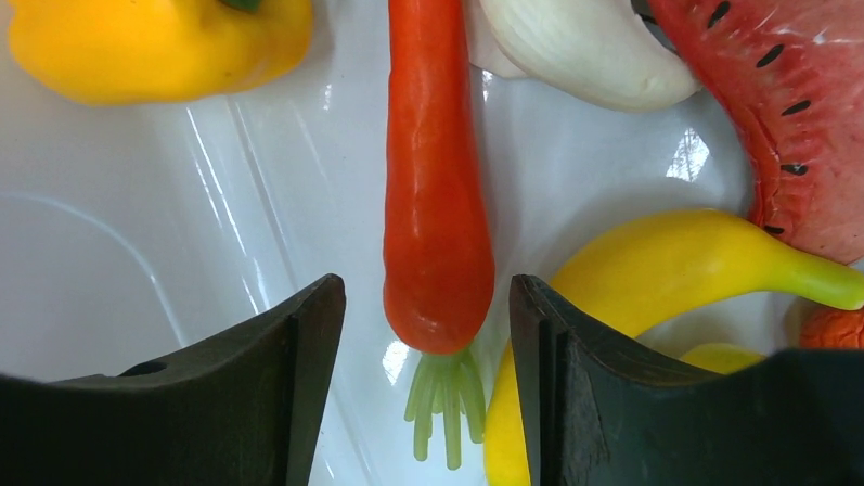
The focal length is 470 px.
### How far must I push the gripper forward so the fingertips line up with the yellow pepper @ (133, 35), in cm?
3.5

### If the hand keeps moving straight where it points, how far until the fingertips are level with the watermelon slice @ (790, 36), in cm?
2.0

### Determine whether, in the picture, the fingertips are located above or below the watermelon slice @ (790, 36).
below

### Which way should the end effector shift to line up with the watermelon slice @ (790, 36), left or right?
right

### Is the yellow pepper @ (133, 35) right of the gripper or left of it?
left

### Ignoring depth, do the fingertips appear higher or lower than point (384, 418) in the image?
higher

